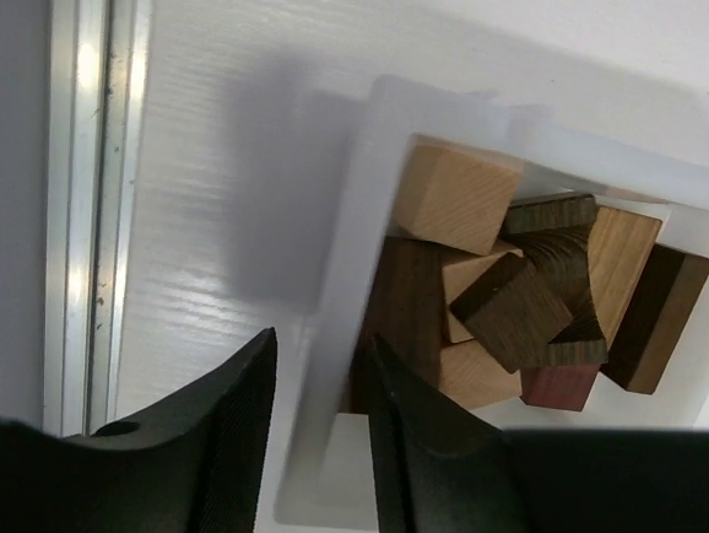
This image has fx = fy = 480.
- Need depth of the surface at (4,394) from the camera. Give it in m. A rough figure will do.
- 0.18 meters
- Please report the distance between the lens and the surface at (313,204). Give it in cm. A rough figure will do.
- 18 centimeters
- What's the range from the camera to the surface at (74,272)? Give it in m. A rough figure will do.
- 0.18 meters
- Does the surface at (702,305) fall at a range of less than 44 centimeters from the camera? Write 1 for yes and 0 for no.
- 1
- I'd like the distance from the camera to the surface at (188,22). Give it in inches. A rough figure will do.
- 6 inches
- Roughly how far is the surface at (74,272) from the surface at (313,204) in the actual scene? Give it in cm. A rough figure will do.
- 10 centimeters
